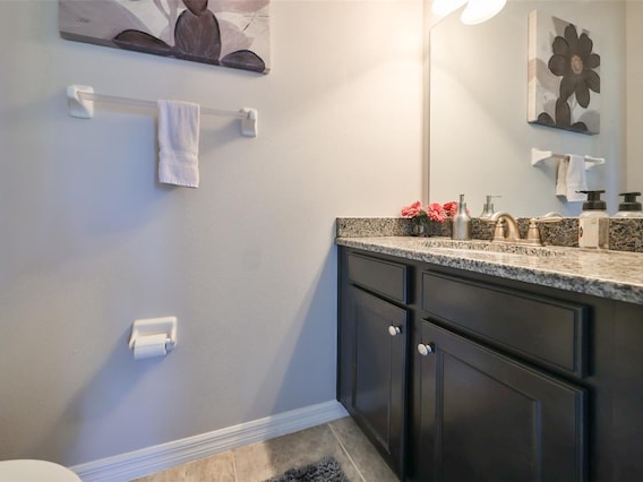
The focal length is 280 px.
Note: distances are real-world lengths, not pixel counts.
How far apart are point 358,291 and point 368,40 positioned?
1.23 meters

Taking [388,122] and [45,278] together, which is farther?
[388,122]

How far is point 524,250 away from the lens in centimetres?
102

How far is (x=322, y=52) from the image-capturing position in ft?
4.27

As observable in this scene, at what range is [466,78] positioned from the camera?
4.64 feet

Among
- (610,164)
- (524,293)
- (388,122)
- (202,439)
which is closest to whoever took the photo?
(524,293)

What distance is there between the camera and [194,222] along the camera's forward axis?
1103mm

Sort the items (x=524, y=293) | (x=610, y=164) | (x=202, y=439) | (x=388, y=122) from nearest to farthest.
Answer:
(x=524, y=293) → (x=610, y=164) → (x=202, y=439) → (x=388, y=122)

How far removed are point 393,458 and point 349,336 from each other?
45cm

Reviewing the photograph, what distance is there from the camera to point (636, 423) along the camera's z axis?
1.46 feet

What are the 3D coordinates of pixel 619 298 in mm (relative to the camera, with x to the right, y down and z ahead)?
(439, 84, 434)

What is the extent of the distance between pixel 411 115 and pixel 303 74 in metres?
0.62

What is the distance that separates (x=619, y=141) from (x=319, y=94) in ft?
3.54

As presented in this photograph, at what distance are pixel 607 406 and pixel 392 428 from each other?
2.13ft

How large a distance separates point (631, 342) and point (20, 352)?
1.58m

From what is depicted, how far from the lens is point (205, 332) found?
3.73 ft

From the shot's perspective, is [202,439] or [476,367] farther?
[202,439]

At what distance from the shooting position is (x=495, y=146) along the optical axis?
1.30 meters

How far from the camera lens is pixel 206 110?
1072 millimetres

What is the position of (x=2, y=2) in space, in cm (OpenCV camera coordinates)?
(-103, -77, 86)

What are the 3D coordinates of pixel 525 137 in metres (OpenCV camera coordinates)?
(0.82, -0.42, 1.17)

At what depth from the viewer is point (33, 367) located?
921 millimetres

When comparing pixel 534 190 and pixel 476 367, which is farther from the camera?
pixel 534 190
